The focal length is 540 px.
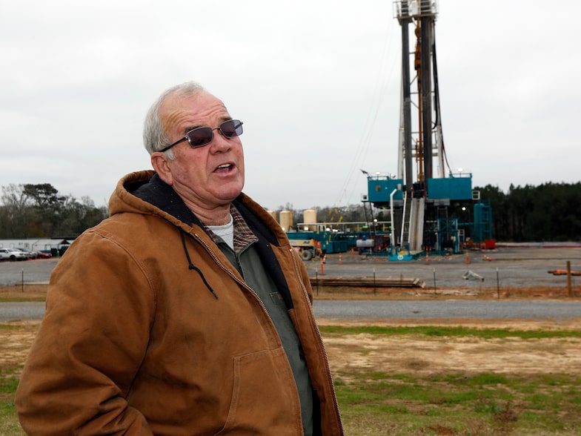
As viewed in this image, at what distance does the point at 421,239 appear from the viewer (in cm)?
4659

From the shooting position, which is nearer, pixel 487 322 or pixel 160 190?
pixel 160 190

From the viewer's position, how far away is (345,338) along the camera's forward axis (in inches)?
529

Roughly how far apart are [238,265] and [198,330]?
45 cm

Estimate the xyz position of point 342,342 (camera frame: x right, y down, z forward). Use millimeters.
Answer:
(1256, 3001, 12904)

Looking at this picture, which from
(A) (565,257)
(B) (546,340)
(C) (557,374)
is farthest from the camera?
(A) (565,257)

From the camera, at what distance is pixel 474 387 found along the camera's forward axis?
8.96m

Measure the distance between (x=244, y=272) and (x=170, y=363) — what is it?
541mm

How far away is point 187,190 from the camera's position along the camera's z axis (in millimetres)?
2353

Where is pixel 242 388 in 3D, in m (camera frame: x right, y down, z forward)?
(-0.18, 0.63, 1.98)

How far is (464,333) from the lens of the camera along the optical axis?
13.6m

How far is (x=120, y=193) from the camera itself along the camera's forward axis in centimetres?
216

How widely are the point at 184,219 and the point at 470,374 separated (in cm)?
897

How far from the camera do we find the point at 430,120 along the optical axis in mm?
50236

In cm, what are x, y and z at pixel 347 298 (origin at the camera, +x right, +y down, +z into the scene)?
(235, 329, 2198)

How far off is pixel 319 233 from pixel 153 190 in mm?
48028

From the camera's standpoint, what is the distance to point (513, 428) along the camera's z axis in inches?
260

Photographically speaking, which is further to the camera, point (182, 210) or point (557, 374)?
point (557, 374)

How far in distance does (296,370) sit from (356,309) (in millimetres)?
16866

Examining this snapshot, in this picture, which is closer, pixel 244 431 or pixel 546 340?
pixel 244 431

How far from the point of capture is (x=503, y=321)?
15.6 m

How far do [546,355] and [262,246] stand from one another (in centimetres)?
1060

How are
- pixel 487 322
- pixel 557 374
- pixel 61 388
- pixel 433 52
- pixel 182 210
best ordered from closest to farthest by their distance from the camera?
pixel 61 388
pixel 182 210
pixel 557 374
pixel 487 322
pixel 433 52
